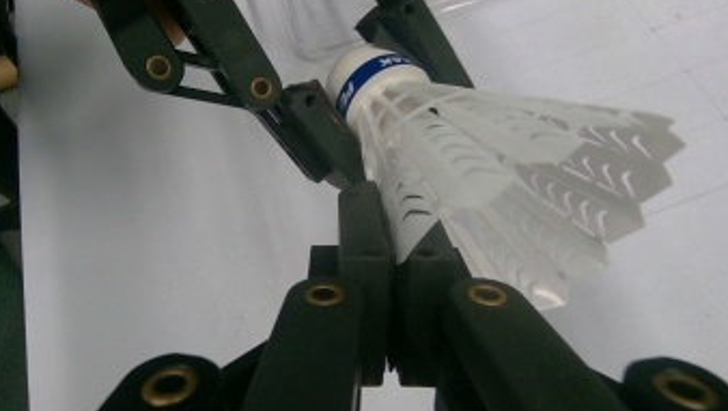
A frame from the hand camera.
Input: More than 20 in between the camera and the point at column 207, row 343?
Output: no
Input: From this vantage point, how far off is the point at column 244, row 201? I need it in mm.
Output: approximately 226 mm
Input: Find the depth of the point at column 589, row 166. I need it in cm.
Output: approximately 10.4 cm
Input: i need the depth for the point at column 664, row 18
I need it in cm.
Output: approximately 25.3 cm
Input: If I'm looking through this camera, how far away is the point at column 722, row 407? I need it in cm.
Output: approximately 5.6 cm
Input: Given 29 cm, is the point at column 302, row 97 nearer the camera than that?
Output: yes
